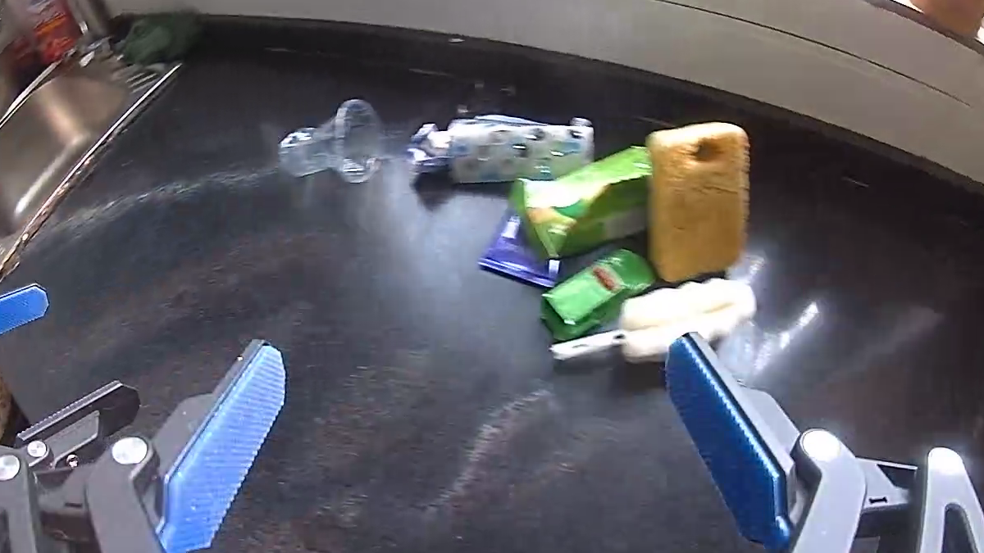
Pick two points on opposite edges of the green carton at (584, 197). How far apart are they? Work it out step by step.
True span ≈ 5.5 cm
Endpoints: (576, 170), (598, 244)
Apparent span = sqrt((598 - 576)^2 + (244 - 170)^2) = 77 px
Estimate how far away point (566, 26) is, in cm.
42.0
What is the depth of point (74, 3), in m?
0.677
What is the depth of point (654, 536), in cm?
22.7
